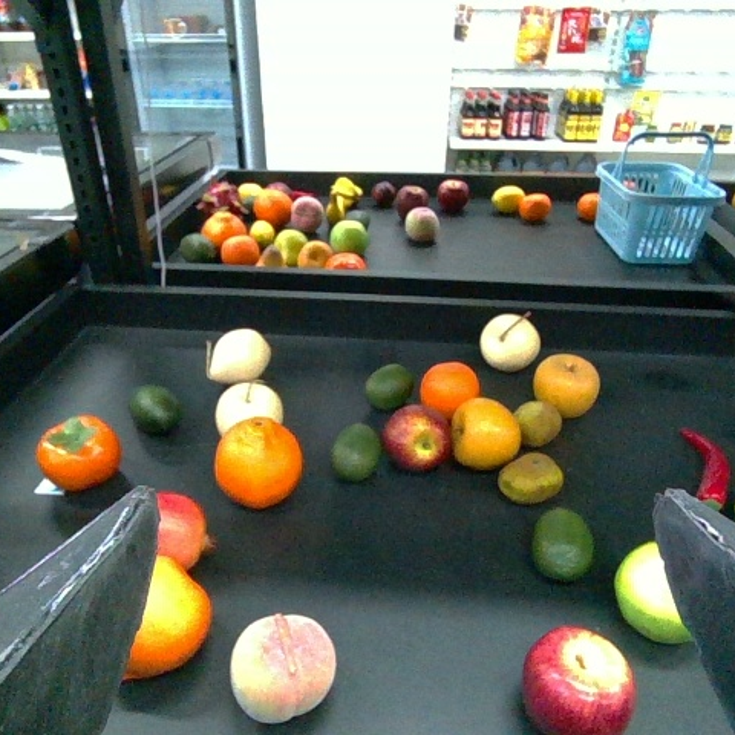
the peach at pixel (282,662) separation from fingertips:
43.9 cm.
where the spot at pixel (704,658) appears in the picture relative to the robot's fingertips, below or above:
Below.
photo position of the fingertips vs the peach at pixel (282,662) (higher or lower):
Higher.
